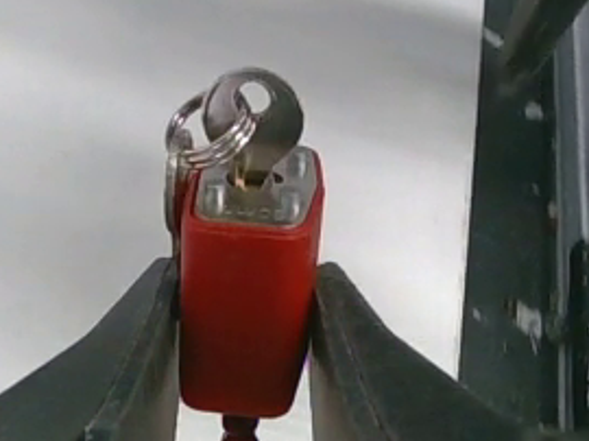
more remote of pixel x=389, y=92 and pixel x=382, y=356: pixel x=389, y=92
depth at pixel x=265, y=188 (inches): 5
spatial distance pixel x=583, y=81 to pixel x=474, y=169 (inches): 3
